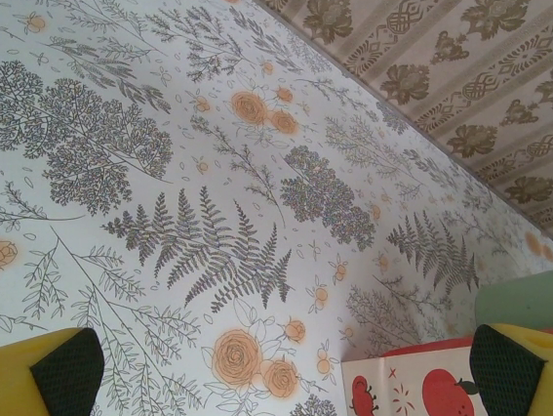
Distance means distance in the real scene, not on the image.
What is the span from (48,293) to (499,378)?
252 millimetres

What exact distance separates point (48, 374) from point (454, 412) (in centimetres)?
23.5

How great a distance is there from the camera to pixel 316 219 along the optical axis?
1.248 ft

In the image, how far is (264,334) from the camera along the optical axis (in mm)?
306

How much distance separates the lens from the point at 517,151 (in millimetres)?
564

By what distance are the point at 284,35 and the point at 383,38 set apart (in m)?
0.134

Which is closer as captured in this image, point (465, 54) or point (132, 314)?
point (132, 314)

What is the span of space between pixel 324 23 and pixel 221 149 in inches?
10.54

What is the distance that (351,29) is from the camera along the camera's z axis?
0.497 metres

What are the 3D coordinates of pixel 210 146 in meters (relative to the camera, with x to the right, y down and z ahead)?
(-0.061, -0.056, 0.348)

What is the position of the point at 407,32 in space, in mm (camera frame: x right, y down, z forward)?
(166, -223, 478)

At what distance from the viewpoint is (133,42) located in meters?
0.348

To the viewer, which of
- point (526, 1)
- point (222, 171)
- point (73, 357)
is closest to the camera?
point (73, 357)

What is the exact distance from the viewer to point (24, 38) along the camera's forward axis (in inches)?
11.67

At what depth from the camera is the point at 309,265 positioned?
0.355m

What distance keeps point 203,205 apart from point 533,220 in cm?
61.5

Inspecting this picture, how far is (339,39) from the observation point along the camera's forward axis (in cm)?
51.2

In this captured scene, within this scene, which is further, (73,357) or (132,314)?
(132,314)

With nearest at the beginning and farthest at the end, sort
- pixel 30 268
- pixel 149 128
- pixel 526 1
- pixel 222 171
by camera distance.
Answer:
pixel 30 268, pixel 149 128, pixel 222 171, pixel 526 1

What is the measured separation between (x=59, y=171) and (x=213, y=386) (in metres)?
0.189

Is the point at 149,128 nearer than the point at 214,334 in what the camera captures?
No

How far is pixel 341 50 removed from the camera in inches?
20.58

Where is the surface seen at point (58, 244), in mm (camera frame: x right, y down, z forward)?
(-147, 25, 254)
